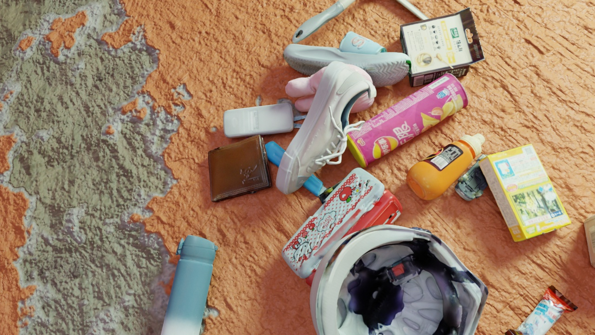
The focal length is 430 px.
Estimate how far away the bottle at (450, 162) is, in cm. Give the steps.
Edge pixels: (408, 185), (485, 138)
Physical size parallel to the image plane ≈ 15.1 cm
Size in the image = √((485 − 408)² + (185 − 138)²) = 90 px
Depth = focal length × physical size / size in the image = 430 × 15.1 / 90 = 72.1 cm
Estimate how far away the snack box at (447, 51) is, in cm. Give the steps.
Edge pixels: (402, 51), (477, 33)
Physical size parallel to the image plane ≈ 14.2 cm
Size in the image = √((477 − 402)² + (51 − 33)²) = 77 px
Depth = focal length × physical size / size in the image = 430 × 14.2 / 77 = 79.3 cm
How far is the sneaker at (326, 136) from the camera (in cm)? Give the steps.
Edge pixels: (361, 69), (283, 193)
Physical size parallel to the image plane ≈ 24.2 cm
Size in the image = √((361 − 283)² + (193 − 69)²) = 146 px
Depth = focal length × physical size / size in the image = 430 × 24.2 / 146 = 71.3 cm
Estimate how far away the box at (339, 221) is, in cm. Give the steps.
Edge pixels: (294, 271), (384, 185)
Physical size parallel to the image plane ≈ 20.7 cm
Size in the image = √((384 − 294)² + (271 − 185)²) = 124 px
Depth = focal length × physical size / size in the image = 430 × 20.7 / 124 = 71.8 cm
